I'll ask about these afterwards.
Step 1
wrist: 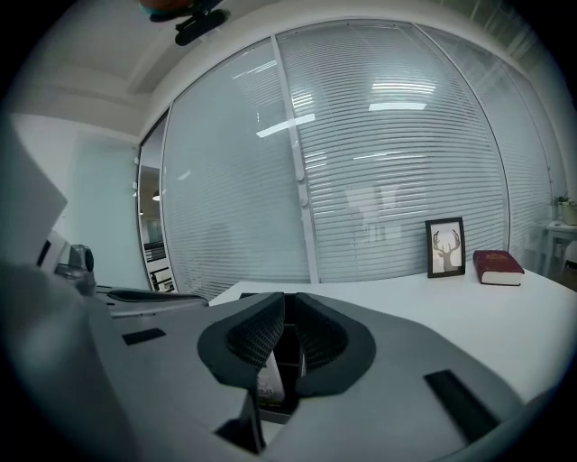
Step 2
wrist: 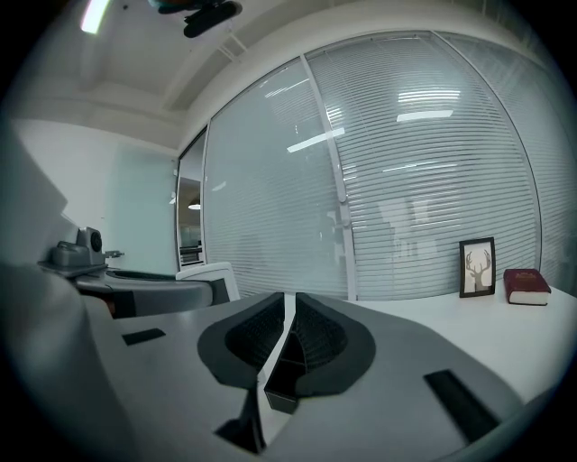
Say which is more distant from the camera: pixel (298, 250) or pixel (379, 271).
pixel (298, 250)

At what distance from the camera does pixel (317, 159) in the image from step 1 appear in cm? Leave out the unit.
49.8

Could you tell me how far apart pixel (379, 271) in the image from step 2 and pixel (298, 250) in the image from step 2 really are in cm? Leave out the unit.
36.2

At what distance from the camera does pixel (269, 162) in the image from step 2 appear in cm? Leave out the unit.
73.4

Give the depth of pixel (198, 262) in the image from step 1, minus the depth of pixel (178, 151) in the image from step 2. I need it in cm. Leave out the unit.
-85.6

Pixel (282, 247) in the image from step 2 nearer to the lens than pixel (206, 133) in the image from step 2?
yes

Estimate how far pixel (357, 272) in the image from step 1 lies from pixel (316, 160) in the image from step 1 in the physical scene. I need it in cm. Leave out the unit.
47.2

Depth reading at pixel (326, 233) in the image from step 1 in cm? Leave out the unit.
51.5

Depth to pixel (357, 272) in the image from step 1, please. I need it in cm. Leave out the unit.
49.0

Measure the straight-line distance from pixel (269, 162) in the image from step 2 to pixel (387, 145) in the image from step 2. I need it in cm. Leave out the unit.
60.0

